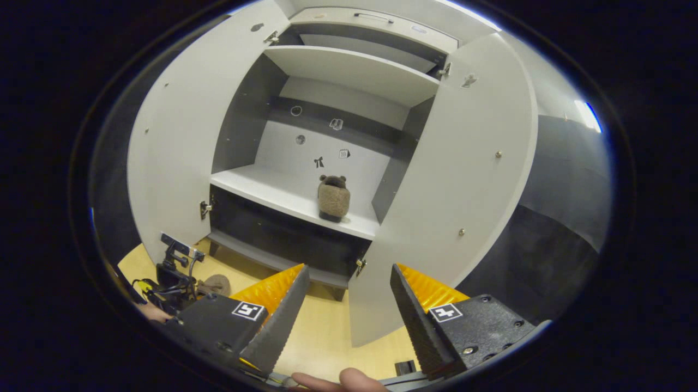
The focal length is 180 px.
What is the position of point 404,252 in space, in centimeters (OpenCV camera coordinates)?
(8.7, 9.3, 25.6)

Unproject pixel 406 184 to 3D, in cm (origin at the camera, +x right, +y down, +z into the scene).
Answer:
(11.5, -3.7, 34.0)

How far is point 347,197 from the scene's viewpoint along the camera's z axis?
390 mm

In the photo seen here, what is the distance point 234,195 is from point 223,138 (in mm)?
253

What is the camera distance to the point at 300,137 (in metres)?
0.594

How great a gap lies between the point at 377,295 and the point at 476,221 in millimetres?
230

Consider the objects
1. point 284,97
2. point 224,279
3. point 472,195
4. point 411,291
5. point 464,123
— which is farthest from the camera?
point 284,97

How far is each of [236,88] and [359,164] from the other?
0.505m

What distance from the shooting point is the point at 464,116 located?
198 millimetres

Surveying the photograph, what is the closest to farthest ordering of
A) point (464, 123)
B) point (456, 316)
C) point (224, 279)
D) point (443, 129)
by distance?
point (456, 316), point (464, 123), point (443, 129), point (224, 279)

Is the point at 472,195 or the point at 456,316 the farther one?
the point at 472,195

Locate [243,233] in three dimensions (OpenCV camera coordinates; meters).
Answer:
(-0.341, 0.122, 0.480)

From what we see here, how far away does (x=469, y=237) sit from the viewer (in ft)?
0.475

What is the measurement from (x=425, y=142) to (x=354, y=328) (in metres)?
0.469

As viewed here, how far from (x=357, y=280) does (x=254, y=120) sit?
2.085ft

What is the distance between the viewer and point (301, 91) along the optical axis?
0.530m

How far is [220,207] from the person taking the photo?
0.443 m

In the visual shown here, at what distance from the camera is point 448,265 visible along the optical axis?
156mm

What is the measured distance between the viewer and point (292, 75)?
1.635 ft

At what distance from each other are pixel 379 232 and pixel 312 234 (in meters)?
0.321

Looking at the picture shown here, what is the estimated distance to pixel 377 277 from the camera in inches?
11.96

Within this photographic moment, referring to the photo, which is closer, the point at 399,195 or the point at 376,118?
the point at 399,195

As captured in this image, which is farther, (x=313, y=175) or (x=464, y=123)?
(x=313, y=175)
